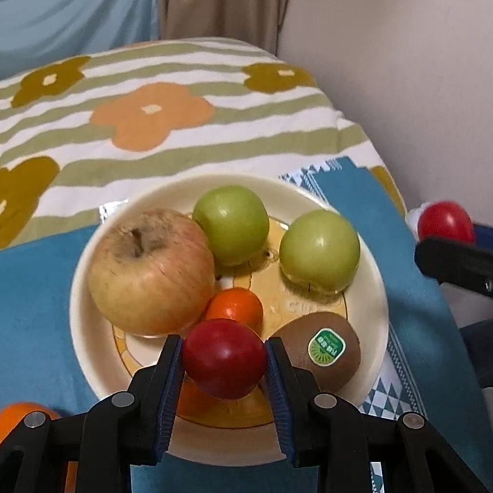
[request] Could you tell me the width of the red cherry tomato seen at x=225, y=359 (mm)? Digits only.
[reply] 32
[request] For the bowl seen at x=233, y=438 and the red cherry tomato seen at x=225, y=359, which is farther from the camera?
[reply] bowl
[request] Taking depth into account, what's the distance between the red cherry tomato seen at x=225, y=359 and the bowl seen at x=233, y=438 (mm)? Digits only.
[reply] 75
